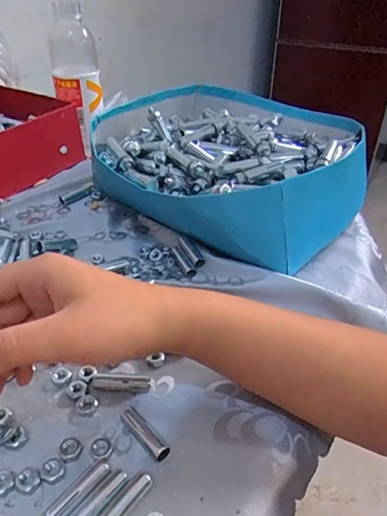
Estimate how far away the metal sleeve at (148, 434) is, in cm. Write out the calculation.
Endpoints: (123, 411), (166, 457)
Physical size ≈ 4.0 cm
Size in pixels = sqrt((166 - 123)^2 + (457 - 411)^2) = 63 px
Focal length ≈ 410 px
Distance = focal length * physical size / size in pixels = 410 * 4.0 / 63 = 26.0 cm
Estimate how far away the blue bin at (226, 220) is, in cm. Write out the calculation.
Endpoints: (90, 136), (363, 204)
Physical size ≈ 32.8 cm
Size in pixels = sqrt((363 - 90)^2 + (204 - 136)^2) = 281 px
Distance = focal length * physical size / size in pixels = 410 * 32.8 / 281 = 47.9 cm
